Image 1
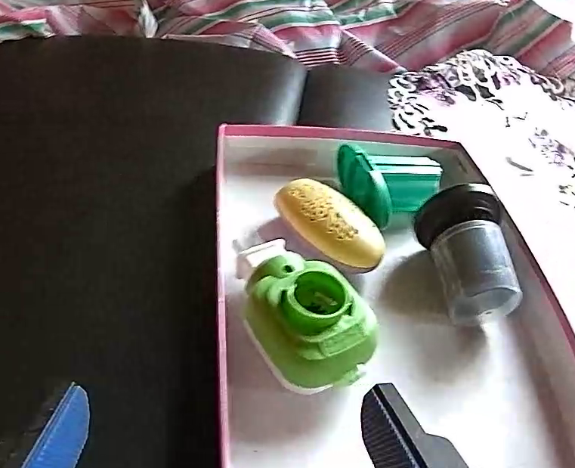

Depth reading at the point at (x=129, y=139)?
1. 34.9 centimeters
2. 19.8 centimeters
1
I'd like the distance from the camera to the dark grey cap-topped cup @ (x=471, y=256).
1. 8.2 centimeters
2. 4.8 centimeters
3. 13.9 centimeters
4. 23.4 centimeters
4
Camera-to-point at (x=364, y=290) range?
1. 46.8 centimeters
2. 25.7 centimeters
2
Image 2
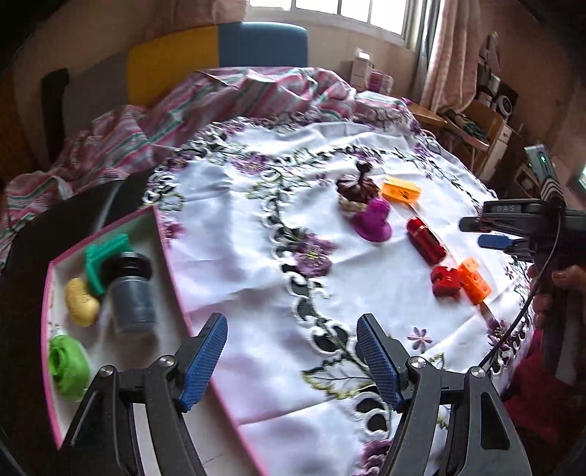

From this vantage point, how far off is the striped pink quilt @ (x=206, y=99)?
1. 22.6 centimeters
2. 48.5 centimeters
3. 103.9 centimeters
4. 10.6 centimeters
2
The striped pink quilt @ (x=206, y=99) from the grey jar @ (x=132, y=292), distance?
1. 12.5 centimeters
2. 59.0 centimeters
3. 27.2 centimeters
2
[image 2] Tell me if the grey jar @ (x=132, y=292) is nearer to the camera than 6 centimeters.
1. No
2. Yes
1
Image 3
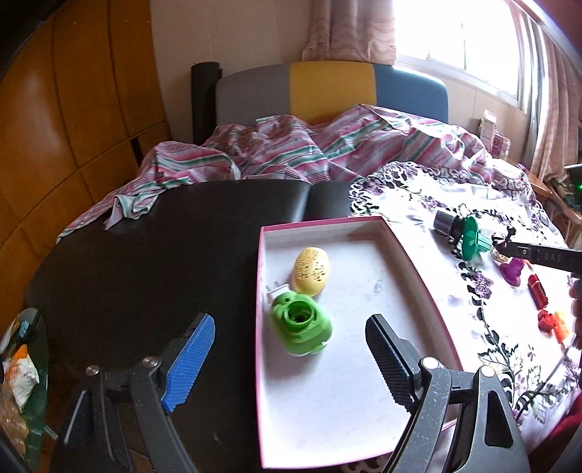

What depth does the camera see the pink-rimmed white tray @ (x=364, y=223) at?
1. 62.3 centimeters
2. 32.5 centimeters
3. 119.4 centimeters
2
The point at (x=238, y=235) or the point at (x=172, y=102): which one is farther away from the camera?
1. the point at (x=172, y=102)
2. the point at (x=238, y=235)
1
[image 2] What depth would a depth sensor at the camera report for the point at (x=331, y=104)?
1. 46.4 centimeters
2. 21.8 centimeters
1
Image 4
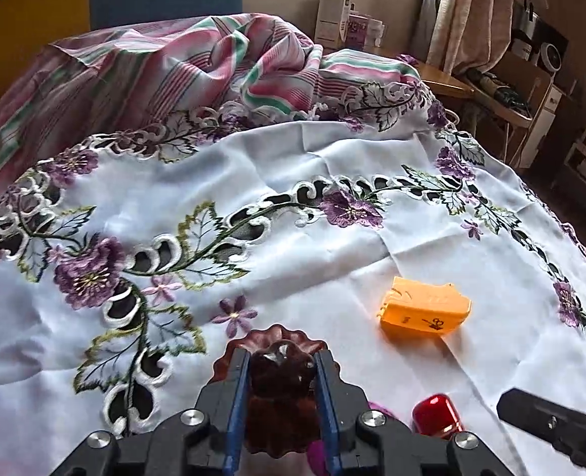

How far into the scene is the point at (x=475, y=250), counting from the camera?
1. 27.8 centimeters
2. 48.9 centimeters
1
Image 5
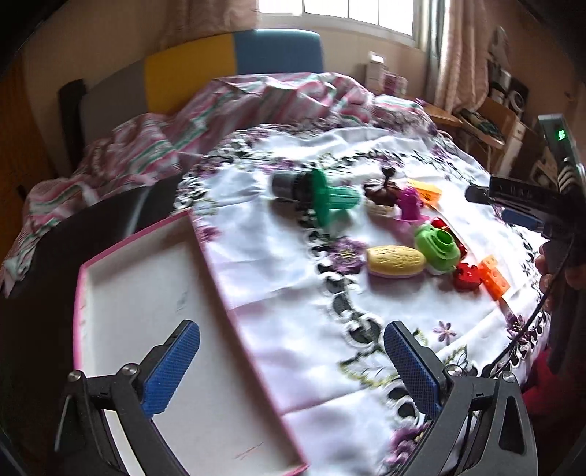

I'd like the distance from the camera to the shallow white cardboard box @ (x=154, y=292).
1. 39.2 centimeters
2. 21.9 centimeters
2
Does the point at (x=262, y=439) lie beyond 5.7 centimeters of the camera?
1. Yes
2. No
1
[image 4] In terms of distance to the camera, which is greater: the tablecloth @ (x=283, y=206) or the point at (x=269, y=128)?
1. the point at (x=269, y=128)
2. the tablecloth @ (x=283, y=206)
1
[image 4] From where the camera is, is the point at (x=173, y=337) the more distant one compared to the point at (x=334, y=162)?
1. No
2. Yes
1
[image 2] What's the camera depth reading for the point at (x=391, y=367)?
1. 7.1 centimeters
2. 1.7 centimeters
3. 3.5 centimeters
1
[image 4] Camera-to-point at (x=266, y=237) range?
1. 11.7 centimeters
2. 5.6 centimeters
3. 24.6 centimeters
3
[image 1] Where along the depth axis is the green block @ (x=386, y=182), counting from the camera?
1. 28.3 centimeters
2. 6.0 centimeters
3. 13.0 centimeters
1
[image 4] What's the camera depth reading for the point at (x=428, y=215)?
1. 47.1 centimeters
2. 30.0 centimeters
2
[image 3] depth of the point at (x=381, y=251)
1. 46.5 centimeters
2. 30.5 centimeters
2
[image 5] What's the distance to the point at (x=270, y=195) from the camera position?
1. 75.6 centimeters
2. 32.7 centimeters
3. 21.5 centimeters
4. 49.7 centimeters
2
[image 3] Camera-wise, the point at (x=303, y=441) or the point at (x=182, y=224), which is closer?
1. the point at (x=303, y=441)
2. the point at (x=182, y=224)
1
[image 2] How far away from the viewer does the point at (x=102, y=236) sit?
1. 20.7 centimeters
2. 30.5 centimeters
1
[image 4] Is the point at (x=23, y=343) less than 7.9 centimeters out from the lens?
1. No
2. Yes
1
